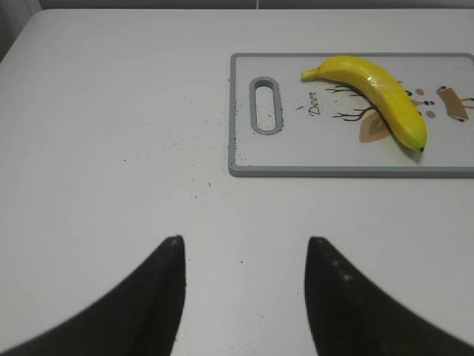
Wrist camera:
Q: Relative to the banana, is a rightward gripper move in the camera view a move toward or away from it?
A: toward
Q: To back away from the banana, should the gripper move toward the left or right side of the image?
A: left
